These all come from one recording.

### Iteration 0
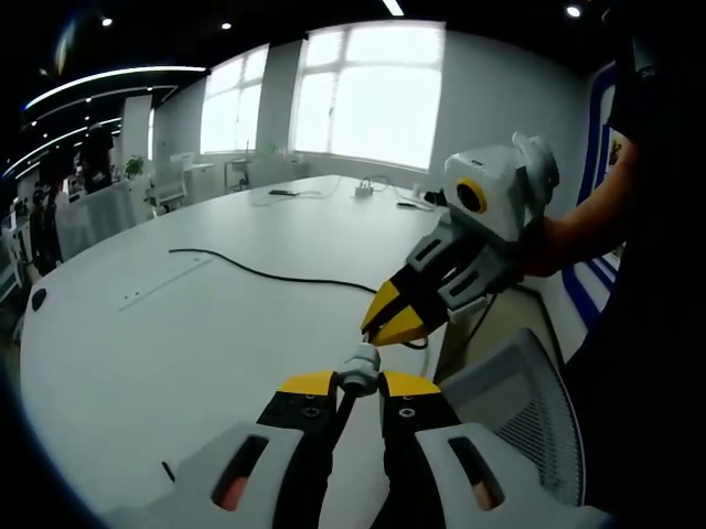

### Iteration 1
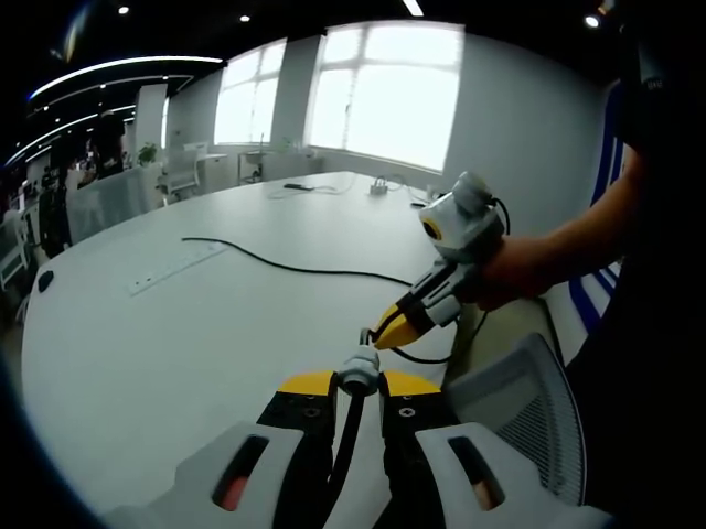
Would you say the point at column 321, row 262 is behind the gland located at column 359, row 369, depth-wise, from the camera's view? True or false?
True.
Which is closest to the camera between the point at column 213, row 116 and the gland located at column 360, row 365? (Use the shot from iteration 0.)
gland located at column 360, row 365
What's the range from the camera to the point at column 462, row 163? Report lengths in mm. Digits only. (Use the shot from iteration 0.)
137
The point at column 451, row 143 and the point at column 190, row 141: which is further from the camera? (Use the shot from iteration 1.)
point at column 190, row 141
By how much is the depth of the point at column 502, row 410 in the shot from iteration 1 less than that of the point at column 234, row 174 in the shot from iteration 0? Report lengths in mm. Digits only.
2736
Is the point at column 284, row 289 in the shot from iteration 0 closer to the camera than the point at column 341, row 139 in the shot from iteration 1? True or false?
True.
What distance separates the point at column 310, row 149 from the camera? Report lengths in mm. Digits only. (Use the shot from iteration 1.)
2840
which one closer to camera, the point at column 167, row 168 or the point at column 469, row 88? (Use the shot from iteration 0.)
point at column 469, row 88
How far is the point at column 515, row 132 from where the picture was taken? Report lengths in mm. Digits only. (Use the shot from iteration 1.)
1608
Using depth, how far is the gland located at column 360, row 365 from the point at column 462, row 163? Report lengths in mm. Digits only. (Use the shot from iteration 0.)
142
